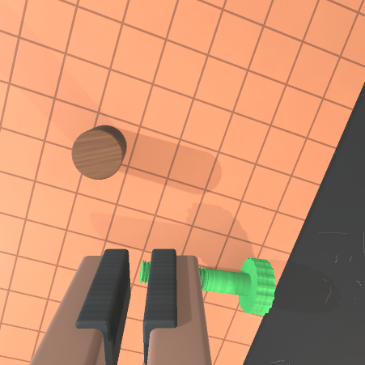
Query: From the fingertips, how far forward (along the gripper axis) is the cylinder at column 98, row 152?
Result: 9.4 cm.
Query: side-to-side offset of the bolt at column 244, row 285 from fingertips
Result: Right by 5.8 cm.
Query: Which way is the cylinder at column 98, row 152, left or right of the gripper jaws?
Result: Left.
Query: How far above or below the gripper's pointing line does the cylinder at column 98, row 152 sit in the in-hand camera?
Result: Up by 1.8 cm.
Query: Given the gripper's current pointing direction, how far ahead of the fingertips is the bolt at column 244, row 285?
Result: 11.0 cm.
